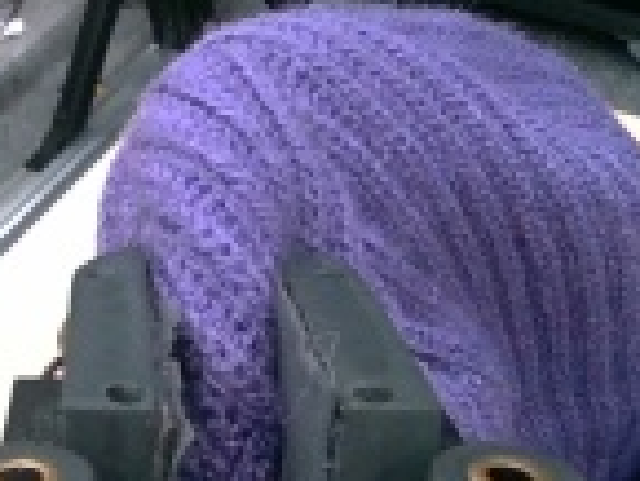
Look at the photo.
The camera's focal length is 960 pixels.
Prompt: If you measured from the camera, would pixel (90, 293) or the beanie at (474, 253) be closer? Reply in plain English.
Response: Between pixel (90, 293) and the beanie at (474, 253), the lens is nearest to pixel (90, 293).

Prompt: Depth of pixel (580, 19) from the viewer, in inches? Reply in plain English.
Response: In camera coordinates, pixel (580, 19) has a depth of 57.2 inches.

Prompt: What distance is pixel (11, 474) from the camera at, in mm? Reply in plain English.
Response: Pixel (11, 474) appears at a camera distance of 69 millimeters.

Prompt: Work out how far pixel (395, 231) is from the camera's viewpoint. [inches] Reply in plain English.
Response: The z-distance from the camera to pixel (395, 231) is 5.3 inches.

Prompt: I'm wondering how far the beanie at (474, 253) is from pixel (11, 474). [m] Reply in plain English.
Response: Pixel (11, 474) and the beanie at (474, 253) sit about 0.092 meters from each other.

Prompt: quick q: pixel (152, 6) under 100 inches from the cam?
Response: Yes

